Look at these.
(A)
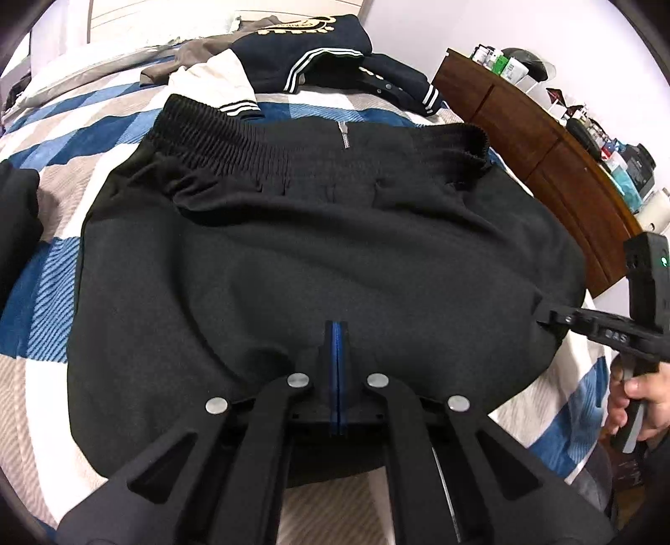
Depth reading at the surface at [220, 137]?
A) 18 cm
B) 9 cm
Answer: A)
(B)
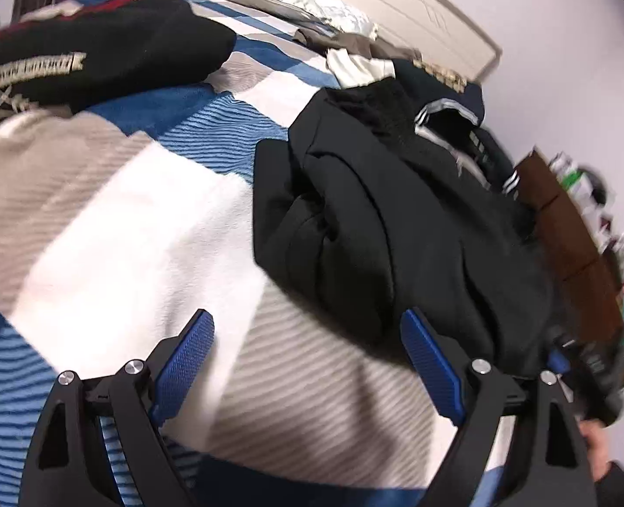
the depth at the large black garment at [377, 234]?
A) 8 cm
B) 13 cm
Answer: B)
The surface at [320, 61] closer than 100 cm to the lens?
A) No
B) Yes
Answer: B)
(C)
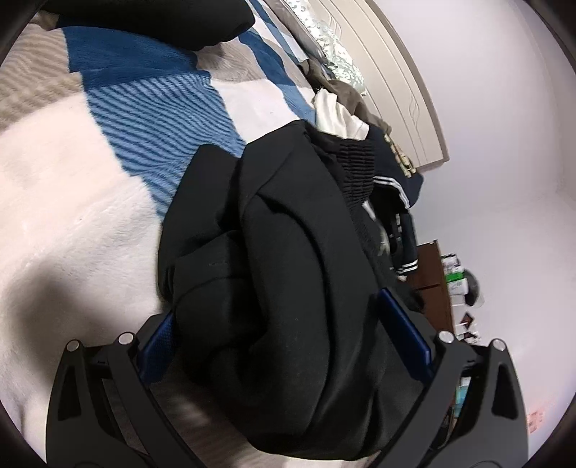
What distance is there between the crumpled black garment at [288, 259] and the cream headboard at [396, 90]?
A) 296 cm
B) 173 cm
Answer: B)
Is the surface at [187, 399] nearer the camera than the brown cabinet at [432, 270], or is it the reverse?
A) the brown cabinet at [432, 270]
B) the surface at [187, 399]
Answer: B)
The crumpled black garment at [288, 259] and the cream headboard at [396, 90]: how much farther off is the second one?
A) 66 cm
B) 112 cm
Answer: B)
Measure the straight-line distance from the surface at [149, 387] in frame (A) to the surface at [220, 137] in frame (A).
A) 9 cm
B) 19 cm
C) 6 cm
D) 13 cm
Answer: B)
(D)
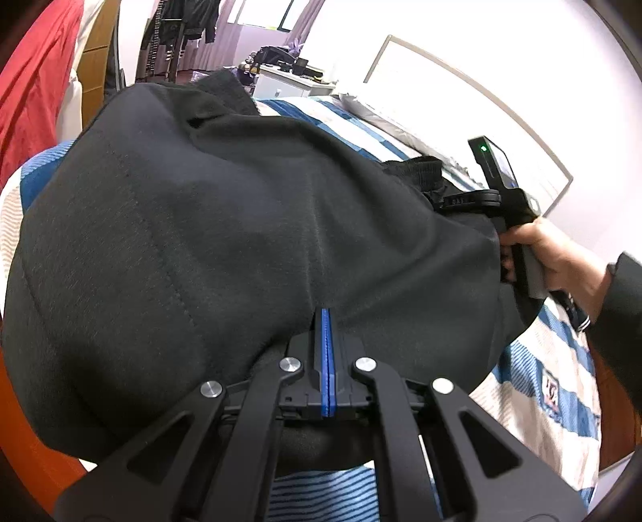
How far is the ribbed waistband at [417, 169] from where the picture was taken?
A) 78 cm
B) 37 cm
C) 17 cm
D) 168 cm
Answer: B)
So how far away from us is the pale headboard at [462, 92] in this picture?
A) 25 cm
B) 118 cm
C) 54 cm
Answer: B)
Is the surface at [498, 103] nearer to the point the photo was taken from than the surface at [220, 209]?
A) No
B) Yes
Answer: A)
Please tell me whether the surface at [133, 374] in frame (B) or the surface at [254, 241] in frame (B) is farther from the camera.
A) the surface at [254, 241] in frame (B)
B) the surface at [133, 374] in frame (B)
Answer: A)
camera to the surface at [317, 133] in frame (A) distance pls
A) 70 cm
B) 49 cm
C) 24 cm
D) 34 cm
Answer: C)
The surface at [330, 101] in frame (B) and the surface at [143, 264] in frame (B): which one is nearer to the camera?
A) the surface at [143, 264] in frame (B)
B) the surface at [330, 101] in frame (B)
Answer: A)
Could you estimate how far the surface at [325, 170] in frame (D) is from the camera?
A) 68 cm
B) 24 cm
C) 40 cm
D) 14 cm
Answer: D)
